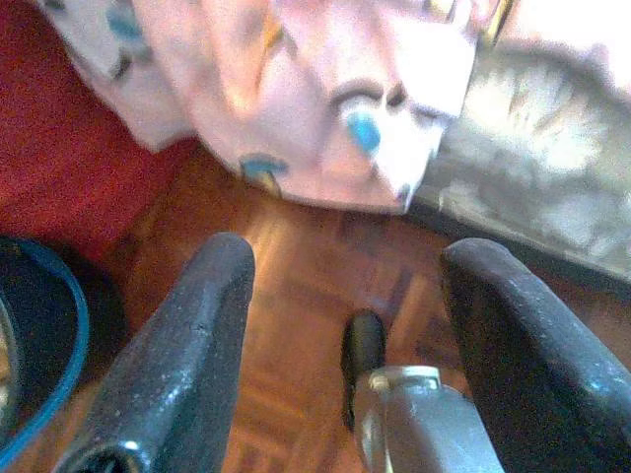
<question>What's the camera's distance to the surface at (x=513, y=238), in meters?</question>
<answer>0.416</answer>
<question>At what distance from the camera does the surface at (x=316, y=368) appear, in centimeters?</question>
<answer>63.7</answer>
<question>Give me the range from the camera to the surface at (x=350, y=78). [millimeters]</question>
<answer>224</answer>
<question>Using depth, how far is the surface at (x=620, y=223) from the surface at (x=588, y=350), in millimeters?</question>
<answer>319</answer>
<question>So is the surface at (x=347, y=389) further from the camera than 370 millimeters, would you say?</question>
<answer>yep</answer>
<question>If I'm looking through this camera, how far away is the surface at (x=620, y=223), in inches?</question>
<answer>12.1</answer>
